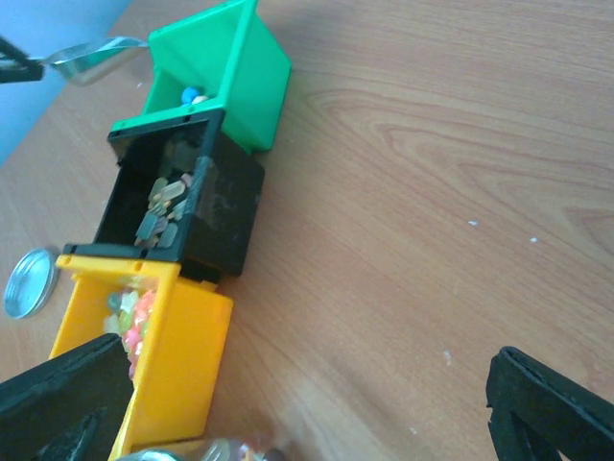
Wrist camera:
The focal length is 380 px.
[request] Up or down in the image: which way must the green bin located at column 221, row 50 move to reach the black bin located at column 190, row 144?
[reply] Down.
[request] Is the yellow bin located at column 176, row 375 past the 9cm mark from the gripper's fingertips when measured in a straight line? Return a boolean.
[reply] True
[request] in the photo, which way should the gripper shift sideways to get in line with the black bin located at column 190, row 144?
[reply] Left.
